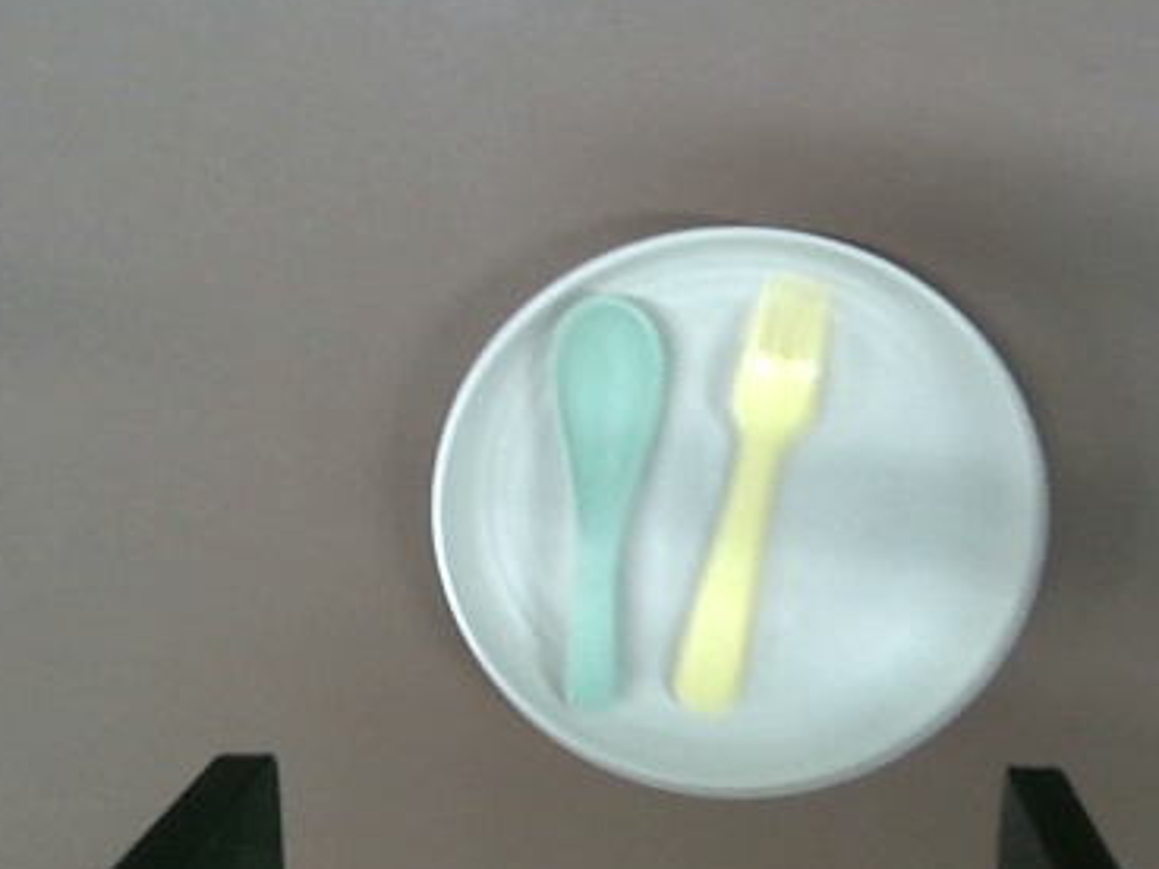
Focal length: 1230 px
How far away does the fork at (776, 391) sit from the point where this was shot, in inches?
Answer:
15.9 in
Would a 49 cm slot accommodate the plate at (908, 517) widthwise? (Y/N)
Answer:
Y
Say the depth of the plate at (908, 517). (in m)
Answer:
0.423 m
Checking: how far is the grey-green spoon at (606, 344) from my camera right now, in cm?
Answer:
39.9 cm
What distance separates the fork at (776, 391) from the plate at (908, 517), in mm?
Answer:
67 mm
